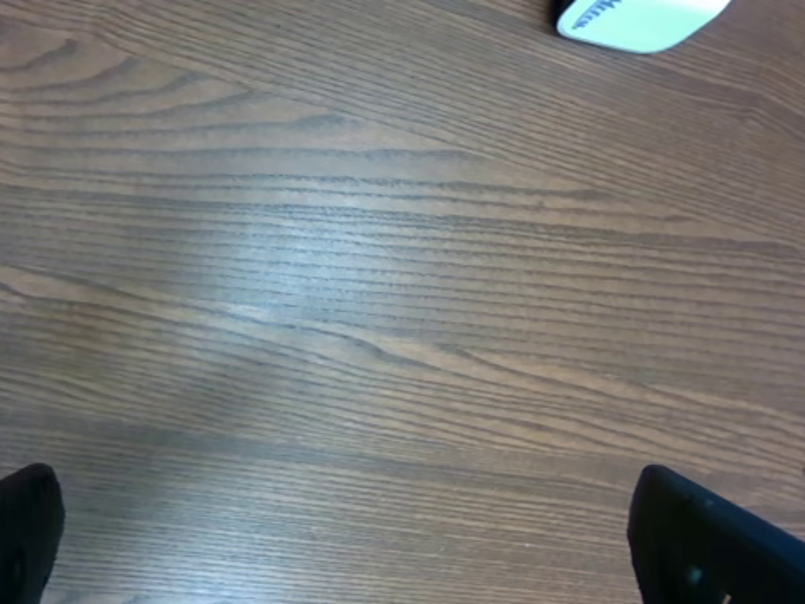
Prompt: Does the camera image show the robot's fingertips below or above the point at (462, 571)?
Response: Above.

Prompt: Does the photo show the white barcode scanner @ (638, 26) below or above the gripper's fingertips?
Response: Above.

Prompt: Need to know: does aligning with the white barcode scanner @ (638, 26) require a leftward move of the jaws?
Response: No.

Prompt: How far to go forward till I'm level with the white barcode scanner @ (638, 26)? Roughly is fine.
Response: Approximately 30 centimeters.

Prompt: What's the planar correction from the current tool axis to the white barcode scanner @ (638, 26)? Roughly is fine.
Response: Right by 18 centimeters / up by 8 centimeters.

